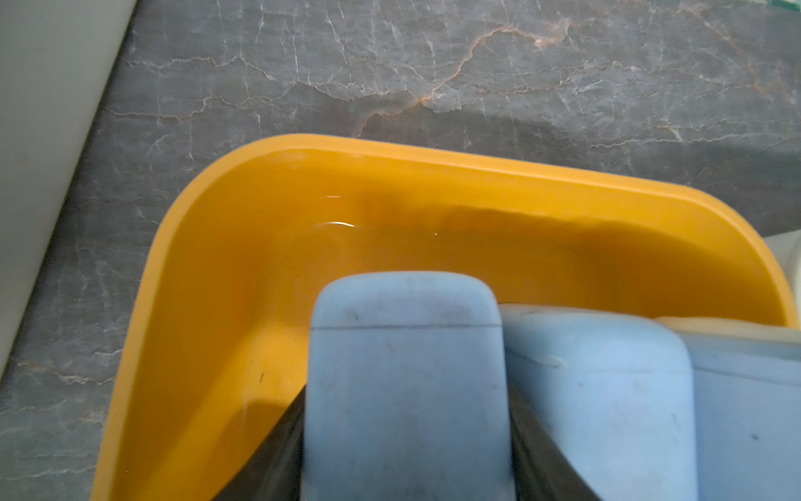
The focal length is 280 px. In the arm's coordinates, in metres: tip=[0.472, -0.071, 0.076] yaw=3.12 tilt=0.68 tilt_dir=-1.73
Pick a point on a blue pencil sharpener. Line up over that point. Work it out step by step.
Blue pencil sharpener: pixel (405, 312)
Going straight down, the gripper lands at: (404, 401)
Offset right in the picture: about -0.003 m
Offset up in the picture: about 0.028 m
Picture right, in the arm's axes = (cos(yaw), sin(yaw)) = (cos(3.12), sin(3.12)) = (-1.000, 0.022)
Picture up, in the arm's axes = (-sin(yaw), cos(yaw)) = (-0.022, -1.000)
Move = offset right * picture right + offset up * picture up = -0.003 * (-1.000, 0.022) + 0.028 * (-0.022, -1.000) = (0.002, -0.028) m
Target = tip + move = (0.472, -0.071) + (0.002, -0.028) = (0.474, -0.099) m
Distance to move = sqrt(0.002^2 + (-0.028)^2) = 0.028 m
Already lined up (within 0.02 m)? 0.028 >= 0.02, so no
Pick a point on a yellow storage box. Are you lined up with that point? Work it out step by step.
Yellow storage box: pixel (304, 145)
Going straight down, the gripper lands at: (404, 401)
Offset right in the picture: about -0.038 m
Offset up in the picture: about 0.085 m
Picture right, in the arm's axes = (cos(yaw), sin(yaw)) = (cos(3.12), sin(3.12)) = (-1.000, 0.022)
Picture up, in the arm's axes = (-sin(yaw), cos(yaw)) = (-0.022, -1.000)
Move = offset right * picture right + offset up * picture up = -0.038 * (-1.000, 0.022) + 0.085 * (-0.022, -1.000) = (0.036, -0.086) m
Target = tip + move = (0.472, -0.071) + (0.036, -0.086) = (0.508, -0.157) m
Distance to move = sqrt(0.036^2 + (-0.086)^2) = 0.093 m
Lined up (within 0.02 m)? 0.093 >= 0.02, so no
